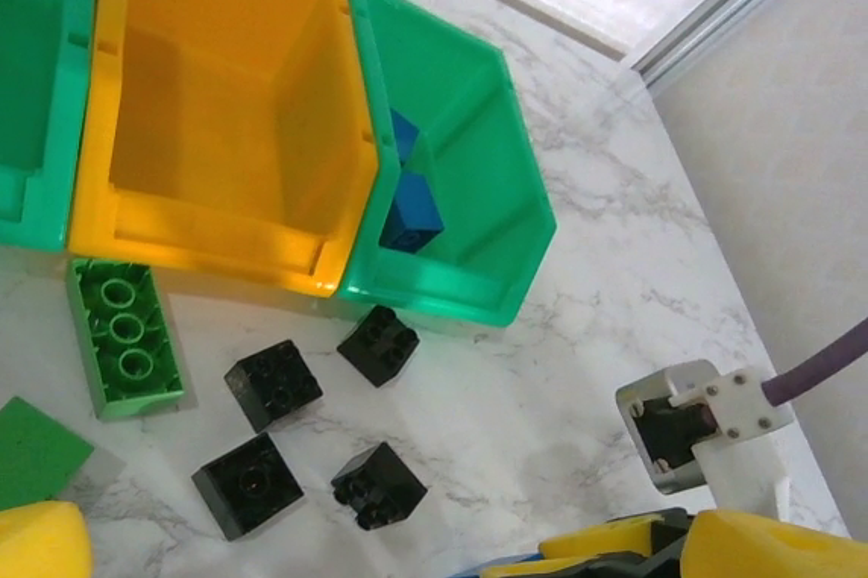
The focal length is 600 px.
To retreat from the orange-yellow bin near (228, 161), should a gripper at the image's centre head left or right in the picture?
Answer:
right
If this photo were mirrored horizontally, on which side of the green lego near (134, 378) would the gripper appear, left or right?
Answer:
left
